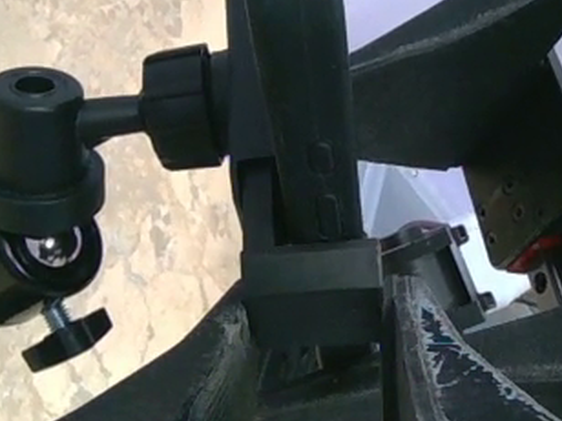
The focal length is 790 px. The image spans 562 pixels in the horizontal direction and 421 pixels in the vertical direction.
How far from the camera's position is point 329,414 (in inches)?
6.53

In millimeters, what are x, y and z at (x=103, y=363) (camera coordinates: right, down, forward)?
(-99, 86, 466)

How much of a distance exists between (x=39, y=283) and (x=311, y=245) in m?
0.08

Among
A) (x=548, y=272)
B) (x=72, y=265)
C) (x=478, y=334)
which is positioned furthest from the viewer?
(x=548, y=272)

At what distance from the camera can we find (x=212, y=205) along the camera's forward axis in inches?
23.07

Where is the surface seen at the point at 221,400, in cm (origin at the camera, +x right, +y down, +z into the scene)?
(-0.7, 2.3, 10.1)

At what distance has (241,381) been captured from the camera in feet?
0.38

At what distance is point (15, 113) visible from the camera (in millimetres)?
163

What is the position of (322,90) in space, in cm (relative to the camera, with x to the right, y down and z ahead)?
(0.6, -1.8, 11.8)

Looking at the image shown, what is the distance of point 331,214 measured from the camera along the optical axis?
129 millimetres

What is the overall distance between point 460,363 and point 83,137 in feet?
0.34

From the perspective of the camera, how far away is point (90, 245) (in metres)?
0.19

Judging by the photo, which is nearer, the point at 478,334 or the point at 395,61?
the point at 478,334

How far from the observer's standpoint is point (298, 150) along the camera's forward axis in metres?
0.12

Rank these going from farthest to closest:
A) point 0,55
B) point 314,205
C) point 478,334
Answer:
point 0,55 → point 478,334 → point 314,205

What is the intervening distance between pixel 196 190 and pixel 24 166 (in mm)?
408

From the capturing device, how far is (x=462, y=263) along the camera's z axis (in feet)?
1.64

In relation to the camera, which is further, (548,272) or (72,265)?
(548,272)

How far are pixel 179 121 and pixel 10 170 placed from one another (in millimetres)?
37

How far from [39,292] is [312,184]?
0.09 metres

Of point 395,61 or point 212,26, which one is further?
point 212,26

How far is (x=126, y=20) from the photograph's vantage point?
0.58 m

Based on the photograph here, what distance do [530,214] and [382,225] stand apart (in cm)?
51.3
